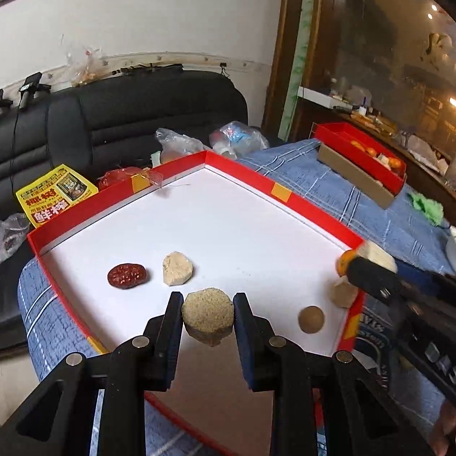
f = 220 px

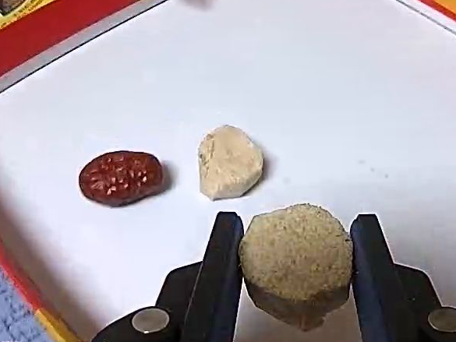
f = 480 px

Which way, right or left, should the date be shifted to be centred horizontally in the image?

Right.

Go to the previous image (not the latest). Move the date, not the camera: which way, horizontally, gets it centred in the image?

Right.

